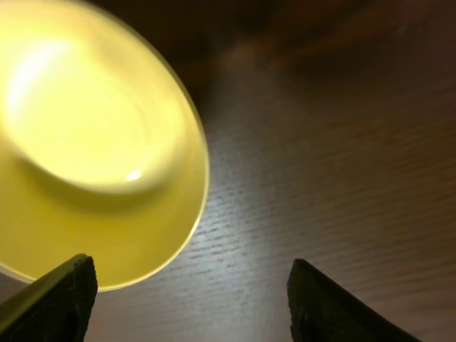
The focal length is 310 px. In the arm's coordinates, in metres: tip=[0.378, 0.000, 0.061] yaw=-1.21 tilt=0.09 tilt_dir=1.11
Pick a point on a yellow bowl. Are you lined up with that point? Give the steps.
Yellow bowl: at (23, 218)
Spot straight below the gripper: (196, 190)
Offset right in the picture ≈ -0.084 m
Offset up in the picture ≈ -0.009 m
Picture right, in the arm's axes = (cos(yaw), sin(yaw)) = (cos(-1.21), sin(-1.21)) = (0.353, -0.936)
Picture up, in the arm's axes = (-sin(yaw), cos(yaw)) = (0.936, 0.353)
Move = offset right × picture right + offset up × picture up = -0.084 × (0.353, -0.936) + (-0.009) × (0.936, 0.353) = (-0.038, 0.075) m
Goal = tip + move = (0.378, 0.000) + (-0.038, 0.075) = (0.340, 0.075) m
Distance to move = √((-0.038)² + 0.075²) = 0.084 m
Lined up (within 0.02 m)? 0.084 ≥ 0.02, so no
